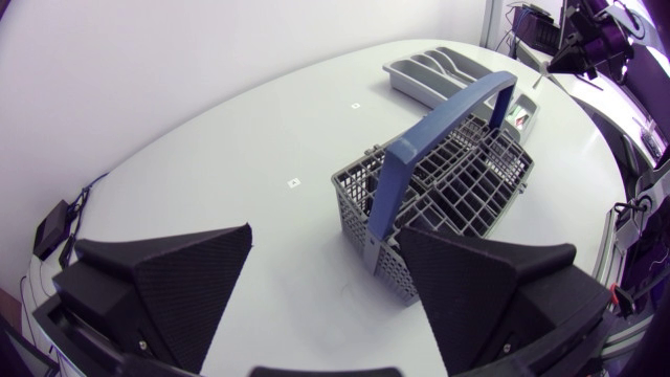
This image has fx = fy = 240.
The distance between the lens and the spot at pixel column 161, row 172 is 45 cm.
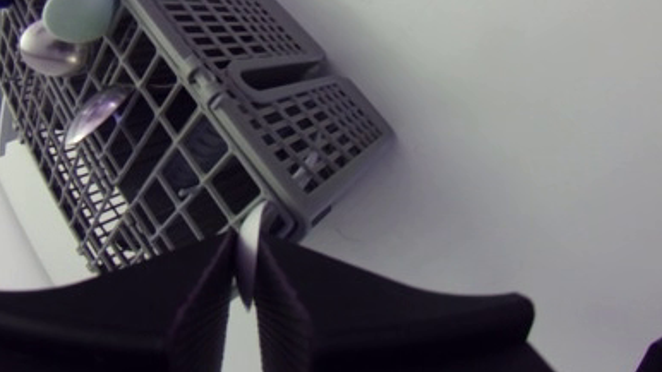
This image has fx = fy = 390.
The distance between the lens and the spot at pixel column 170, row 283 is 6 cm.
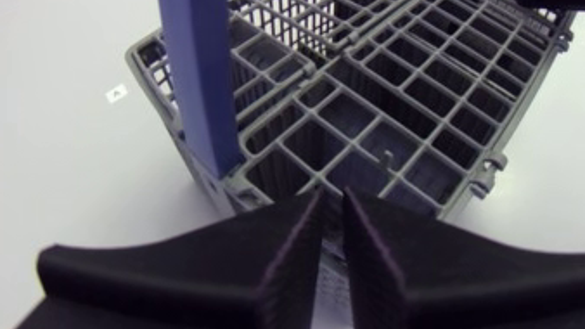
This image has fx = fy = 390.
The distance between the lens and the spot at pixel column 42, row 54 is 34 cm.
